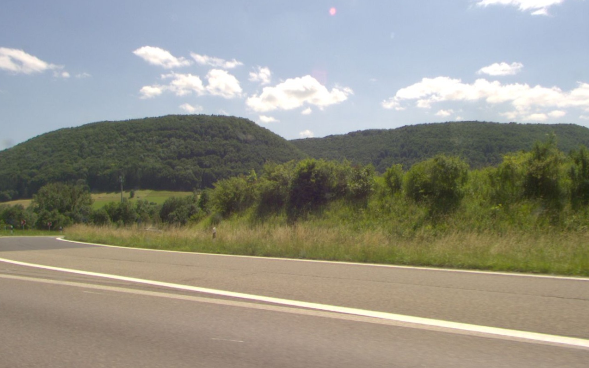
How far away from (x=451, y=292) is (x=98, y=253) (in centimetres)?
1472

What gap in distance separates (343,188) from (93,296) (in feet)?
79.7

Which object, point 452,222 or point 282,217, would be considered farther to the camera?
point 282,217

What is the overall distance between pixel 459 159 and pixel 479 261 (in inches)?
642

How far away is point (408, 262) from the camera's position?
44.0ft

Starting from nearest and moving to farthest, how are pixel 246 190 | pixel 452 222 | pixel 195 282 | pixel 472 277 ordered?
pixel 195 282 < pixel 472 277 < pixel 452 222 < pixel 246 190

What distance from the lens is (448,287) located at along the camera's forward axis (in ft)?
30.8

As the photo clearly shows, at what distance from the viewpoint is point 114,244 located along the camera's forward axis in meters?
23.7

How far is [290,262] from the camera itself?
1432cm

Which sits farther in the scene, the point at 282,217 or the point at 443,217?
the point at 282,217

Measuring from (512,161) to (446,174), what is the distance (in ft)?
11.7

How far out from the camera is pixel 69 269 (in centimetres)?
1241

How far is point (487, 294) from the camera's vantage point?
27.6 ft

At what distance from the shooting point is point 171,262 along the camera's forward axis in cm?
1450

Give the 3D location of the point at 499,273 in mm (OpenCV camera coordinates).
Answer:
(5165, 2179, 11434)

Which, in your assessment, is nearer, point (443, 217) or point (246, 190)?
point (443, 217)

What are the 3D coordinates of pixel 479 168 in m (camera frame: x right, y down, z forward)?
(11.66, -0.94, 28.94)

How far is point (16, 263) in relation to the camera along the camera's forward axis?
14.1 m

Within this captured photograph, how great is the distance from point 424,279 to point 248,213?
24.7 meters

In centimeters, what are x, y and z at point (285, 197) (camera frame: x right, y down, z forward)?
(-71, 97, 3321)

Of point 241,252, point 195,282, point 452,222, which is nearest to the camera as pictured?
point 195,282

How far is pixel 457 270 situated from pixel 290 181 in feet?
70.9

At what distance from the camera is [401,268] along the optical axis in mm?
12686
